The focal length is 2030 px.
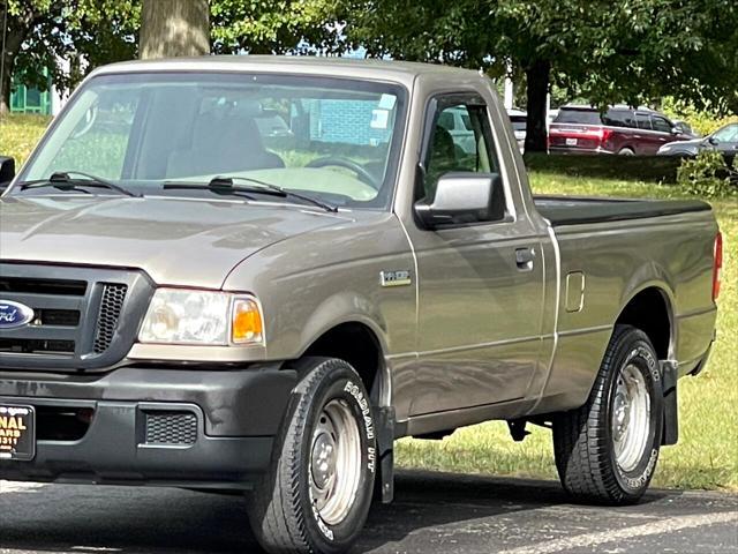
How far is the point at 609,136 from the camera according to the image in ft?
186

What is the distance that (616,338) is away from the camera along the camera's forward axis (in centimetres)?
930

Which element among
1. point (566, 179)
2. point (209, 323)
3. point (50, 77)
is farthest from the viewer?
point (50, 77)

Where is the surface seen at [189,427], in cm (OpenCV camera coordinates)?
(-57, 48, 650)

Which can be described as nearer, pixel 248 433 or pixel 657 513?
pixel 248 433

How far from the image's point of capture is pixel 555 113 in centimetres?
6944

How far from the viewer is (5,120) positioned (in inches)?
1217

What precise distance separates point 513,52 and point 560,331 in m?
24.0

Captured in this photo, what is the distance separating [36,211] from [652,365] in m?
3.49

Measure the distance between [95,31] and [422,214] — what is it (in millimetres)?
42800

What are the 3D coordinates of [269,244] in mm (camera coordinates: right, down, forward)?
(-338, -111, 6867)

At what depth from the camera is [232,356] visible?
6527mm

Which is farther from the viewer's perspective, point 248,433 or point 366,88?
point 366,88

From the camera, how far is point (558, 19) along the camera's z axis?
2977 cm

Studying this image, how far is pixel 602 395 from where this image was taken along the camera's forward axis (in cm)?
917

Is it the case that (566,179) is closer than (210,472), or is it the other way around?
(210,472)

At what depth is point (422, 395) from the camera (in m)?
7.74

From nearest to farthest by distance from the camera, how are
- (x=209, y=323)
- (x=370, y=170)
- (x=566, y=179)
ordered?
(x=209, y=323), (x=370, y=170), (x=566, y=179)

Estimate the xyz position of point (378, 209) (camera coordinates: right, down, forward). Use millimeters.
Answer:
(37, -254, 7648)

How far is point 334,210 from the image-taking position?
7570 mm

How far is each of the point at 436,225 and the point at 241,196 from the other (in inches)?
30.0

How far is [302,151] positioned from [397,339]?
94cm

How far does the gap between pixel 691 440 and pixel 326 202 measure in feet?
15.7
